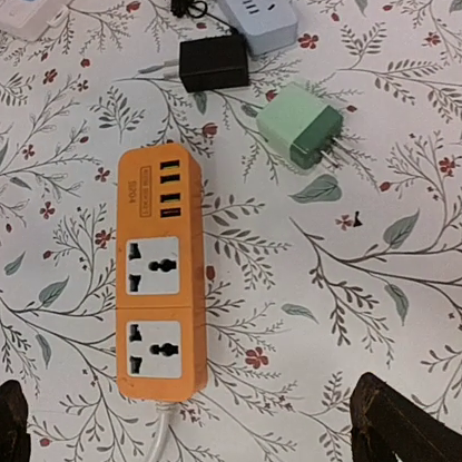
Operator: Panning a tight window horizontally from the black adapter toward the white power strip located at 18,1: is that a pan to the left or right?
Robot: left
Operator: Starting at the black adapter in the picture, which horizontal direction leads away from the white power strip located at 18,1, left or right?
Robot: right
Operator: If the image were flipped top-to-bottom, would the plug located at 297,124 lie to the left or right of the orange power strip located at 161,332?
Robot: right
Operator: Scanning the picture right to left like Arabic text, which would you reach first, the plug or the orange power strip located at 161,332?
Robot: the plug
